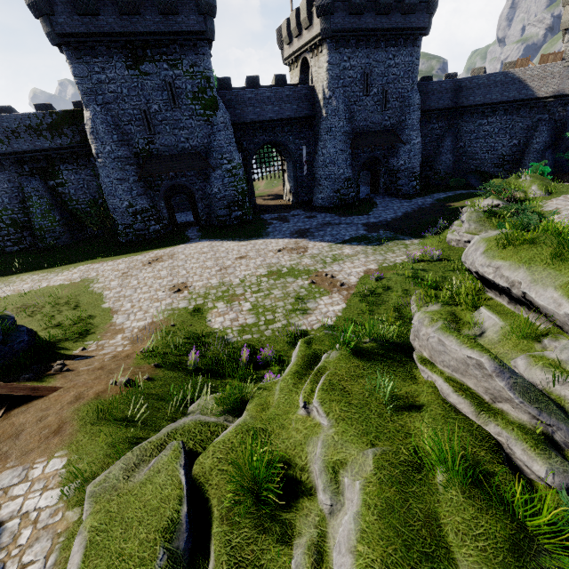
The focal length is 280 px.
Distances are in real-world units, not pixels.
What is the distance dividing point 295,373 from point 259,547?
315cm

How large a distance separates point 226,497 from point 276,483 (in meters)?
0.76

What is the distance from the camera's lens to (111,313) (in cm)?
1376

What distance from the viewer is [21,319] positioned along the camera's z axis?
14.0 metres

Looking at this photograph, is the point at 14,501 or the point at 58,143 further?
the point at 58,143

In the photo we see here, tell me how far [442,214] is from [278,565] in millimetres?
25896

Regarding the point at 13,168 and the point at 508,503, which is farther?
the point at 13,168

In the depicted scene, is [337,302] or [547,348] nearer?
[547,348]

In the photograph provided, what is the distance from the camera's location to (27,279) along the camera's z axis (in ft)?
61.7

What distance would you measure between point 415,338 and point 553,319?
278 cm

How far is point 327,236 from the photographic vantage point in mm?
20406

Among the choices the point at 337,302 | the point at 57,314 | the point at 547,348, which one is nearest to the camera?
the point at 547,348

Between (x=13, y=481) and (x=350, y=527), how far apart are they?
5.97 meters

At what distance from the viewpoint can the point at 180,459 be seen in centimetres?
461

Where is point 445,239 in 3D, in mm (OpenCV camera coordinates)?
(9474, -2636, 16703)

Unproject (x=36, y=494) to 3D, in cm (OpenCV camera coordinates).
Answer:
(-422, 358, 484)

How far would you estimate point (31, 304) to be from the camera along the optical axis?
50.4 ft

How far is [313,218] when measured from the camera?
26.3 meters

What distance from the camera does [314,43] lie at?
25.4 m

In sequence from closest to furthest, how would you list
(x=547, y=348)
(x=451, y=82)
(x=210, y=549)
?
(x=210, y=549) < (x=547, y=348) < (x=451, y=82)

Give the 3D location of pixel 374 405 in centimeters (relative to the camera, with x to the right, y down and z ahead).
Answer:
(158, 213, 498)

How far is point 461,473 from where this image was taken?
351 centimetres

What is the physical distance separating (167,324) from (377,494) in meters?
10.9
